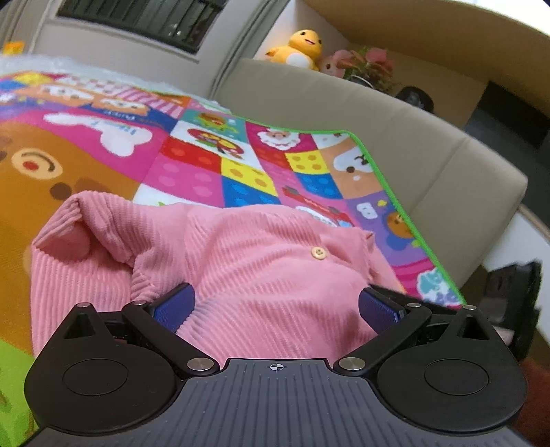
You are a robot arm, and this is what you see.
Is the surface at (154, 308) or the surface at (189, 23) the nearer one?
Comparing the surface at (154, 308) and the surface at (189, 23), the smaller distance from the camera belongs to the surface at (154, 308).
Looking at this photo, what's the depth of the surface at (455, 228)?
Measured from the camera, the surface at (455, 228) is 44.1 centimeters away.
Next: the surface at (285, 10) or the surface at (119, 260), which is closer to the camera?
Between the surface at (285, 10) and the surface at (119, 260), the lens is nearest to the surface at (119, 260).
Need the farther of the surface at (197, 193) and the surface at (165, 80) from the camera.
Comparing the surface at (197, 193) with the surface at (165, 80), the object at greater depth is the surface at (165, 80).
